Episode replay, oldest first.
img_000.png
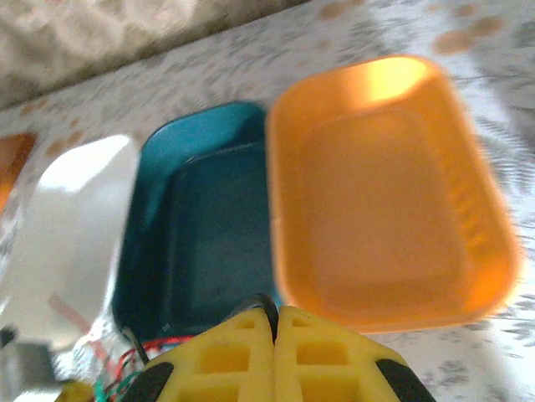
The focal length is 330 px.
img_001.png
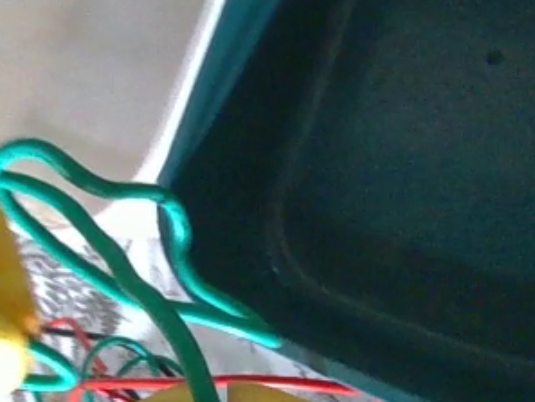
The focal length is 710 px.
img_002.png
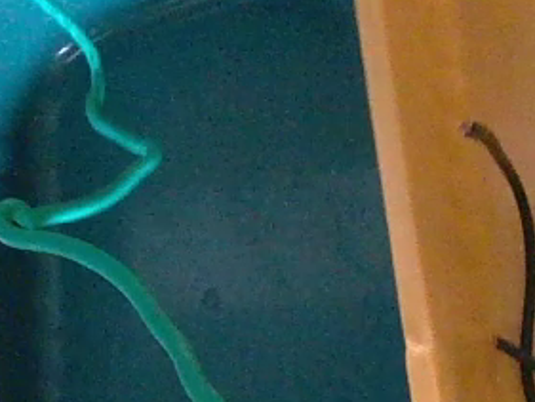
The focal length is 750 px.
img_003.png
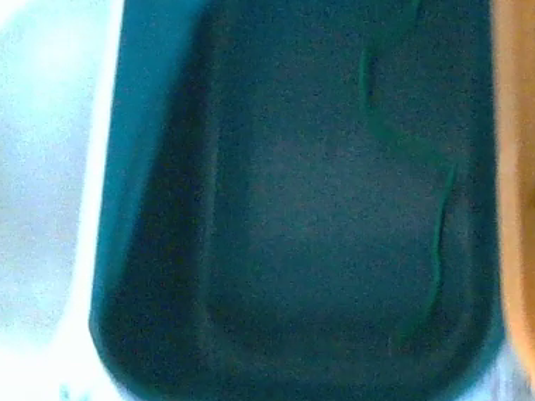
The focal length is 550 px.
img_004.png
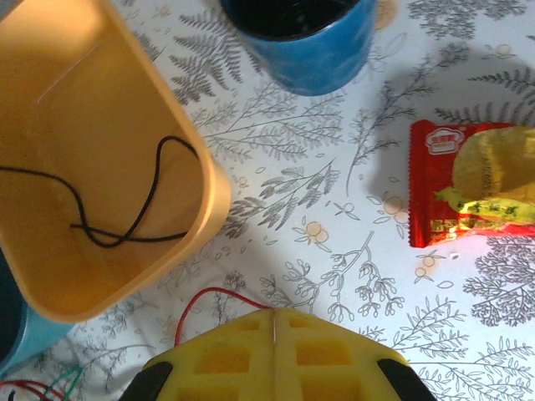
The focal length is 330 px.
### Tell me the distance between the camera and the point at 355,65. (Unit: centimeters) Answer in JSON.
{"answer_cm": 21.7}

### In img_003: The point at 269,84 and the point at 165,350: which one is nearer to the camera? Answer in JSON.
{"answer": "point at 165,350"}

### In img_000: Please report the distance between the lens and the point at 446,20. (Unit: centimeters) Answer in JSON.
{"answer_cm": 39.0}

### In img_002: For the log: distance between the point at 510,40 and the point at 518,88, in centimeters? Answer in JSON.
{"answer_cm": 1.5}

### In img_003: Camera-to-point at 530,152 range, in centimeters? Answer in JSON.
{"answer_cm": 22.3}

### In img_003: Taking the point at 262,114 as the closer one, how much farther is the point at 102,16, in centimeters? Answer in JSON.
{"answer_cm": 6.5}

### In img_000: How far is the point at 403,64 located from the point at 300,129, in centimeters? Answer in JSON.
{"answer_cm": 11.8}

